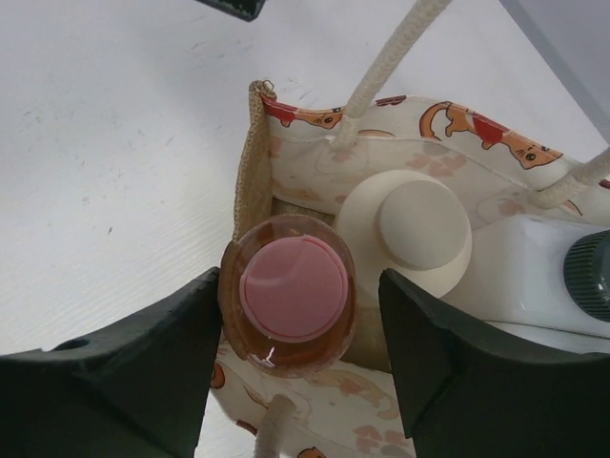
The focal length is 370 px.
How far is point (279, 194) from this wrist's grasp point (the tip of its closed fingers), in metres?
0.14

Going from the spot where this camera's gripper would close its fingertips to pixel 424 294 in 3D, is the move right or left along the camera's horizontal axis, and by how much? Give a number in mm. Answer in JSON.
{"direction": "right", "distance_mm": 37}

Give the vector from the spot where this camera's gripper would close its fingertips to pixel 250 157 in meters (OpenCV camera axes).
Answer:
(-0.024, -0.051, 0.017)

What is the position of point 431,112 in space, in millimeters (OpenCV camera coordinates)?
(63, -60, 185)

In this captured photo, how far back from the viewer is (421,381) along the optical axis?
0.10 m

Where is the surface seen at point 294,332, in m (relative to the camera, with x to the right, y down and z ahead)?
(-0.003, 0.030, 0.111)

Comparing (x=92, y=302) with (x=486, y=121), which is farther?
(x=92, y=302)

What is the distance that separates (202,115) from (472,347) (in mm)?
310

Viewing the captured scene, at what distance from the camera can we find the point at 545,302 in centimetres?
14.3

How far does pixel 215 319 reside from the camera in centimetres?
13.0

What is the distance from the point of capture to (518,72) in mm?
352

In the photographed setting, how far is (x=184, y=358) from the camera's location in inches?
3.85

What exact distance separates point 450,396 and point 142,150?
31.4 centimetres

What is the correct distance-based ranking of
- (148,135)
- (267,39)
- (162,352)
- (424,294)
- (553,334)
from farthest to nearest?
(267,39) > (148,135) > (553,334) > (424,294) > (162,352)

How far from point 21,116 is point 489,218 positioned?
384 mm

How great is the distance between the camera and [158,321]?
0.09m

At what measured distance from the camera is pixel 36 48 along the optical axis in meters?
0.33

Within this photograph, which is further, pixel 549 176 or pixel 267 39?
pixel 267 39

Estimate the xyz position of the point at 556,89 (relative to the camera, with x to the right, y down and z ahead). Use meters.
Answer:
(0.238, -0.136, 0.350)

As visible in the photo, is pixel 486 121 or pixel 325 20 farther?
pixel 325 20

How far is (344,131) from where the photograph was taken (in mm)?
183

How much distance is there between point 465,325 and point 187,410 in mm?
77

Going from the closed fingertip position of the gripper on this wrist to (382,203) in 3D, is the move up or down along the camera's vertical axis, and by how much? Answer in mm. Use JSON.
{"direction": "up", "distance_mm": 30}

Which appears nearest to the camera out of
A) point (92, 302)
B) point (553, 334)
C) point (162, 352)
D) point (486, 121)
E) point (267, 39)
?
point (162, 352)

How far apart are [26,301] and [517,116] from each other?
45.0 centimetres

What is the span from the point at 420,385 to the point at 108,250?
280 millimetres

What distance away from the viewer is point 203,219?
309 mm
